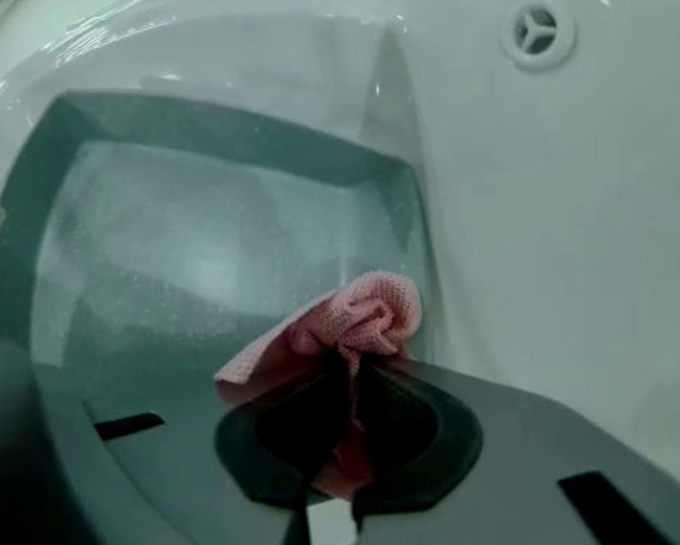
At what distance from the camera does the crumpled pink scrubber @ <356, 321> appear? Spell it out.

ten centimetres

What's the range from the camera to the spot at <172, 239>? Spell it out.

nine centimetres

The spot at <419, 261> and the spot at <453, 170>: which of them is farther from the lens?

the spot at <419, 261>

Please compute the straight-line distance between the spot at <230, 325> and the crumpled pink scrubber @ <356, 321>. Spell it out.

six centimetres

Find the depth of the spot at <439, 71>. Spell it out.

seven centimetres

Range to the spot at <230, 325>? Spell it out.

ten centimetres

